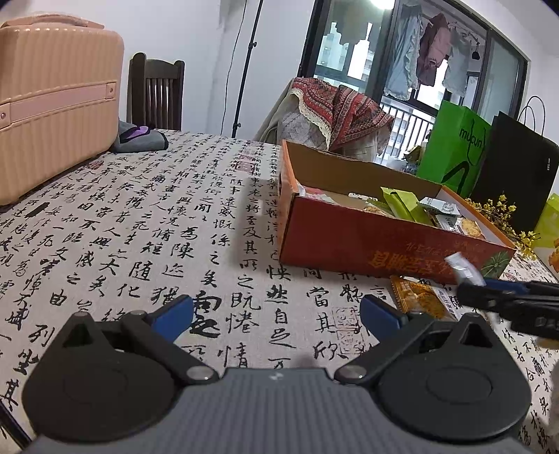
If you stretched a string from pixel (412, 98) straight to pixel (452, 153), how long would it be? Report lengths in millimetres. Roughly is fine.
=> roughly 3456 millimeters
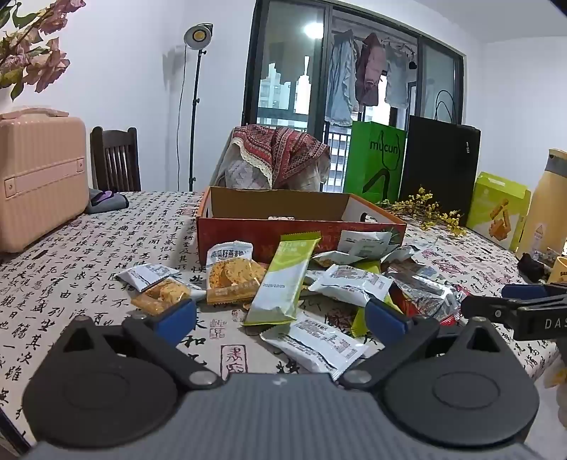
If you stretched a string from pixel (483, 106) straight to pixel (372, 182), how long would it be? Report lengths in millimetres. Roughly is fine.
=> roughly 2826 millimeters
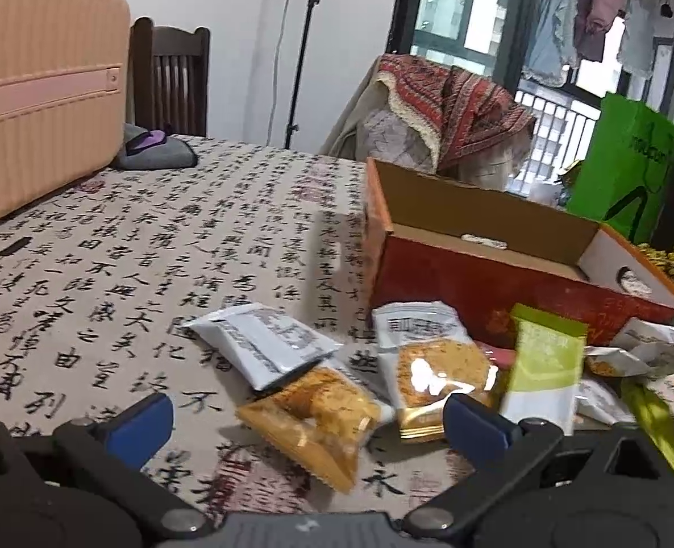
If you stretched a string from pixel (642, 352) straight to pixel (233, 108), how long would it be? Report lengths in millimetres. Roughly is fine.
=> roughly 1661 millimeters
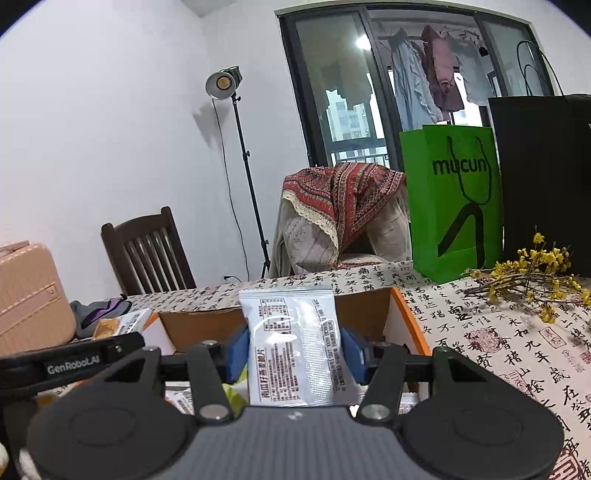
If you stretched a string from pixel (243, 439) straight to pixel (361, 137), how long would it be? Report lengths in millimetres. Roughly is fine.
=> roughly 2141 millimeters
